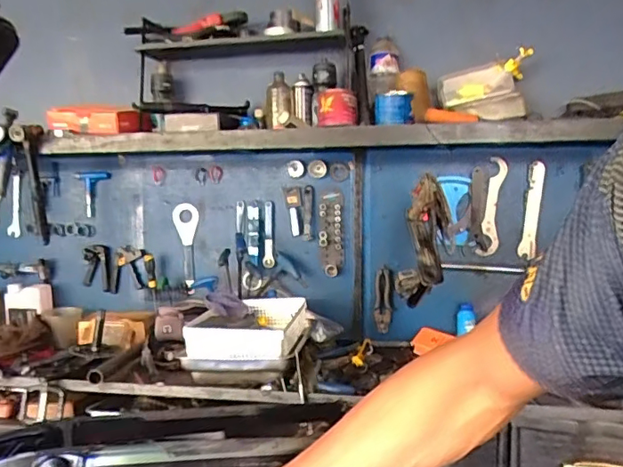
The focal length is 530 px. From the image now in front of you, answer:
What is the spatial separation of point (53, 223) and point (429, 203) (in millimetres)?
1186

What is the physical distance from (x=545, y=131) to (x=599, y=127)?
5.94 inches

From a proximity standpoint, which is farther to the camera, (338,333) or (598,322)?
(338,333)

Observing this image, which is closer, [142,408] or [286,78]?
[142,408]

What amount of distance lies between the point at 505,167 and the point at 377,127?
399mm

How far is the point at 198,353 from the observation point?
119.4 cm

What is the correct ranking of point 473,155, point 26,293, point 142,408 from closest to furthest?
1. point 142,408
2. point 473,155
3. point 26,293

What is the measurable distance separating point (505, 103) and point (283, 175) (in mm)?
632

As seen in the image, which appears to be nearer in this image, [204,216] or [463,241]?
[463,241]

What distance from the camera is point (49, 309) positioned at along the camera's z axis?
160.8 centimetres

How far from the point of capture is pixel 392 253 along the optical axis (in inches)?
59.76

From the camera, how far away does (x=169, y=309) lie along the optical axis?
1.443 metres

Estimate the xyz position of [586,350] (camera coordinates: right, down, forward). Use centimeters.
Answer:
(17.2, 7.3, 33.7)

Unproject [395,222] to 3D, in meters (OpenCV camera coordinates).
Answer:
(0.238, -0.030, 1.513)

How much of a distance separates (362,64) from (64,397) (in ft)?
3.754

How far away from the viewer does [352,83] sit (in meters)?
1.453

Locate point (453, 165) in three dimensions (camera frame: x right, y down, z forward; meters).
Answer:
(0.390, -0.189, 1.470)

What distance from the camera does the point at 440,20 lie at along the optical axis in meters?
1.530

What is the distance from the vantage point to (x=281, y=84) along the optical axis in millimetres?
1455

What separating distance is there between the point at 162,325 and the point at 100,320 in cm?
15.9

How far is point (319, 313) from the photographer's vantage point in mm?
1525

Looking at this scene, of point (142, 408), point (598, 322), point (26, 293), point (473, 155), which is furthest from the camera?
point (26, 293)

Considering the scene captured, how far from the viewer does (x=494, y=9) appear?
149.7 centimetres
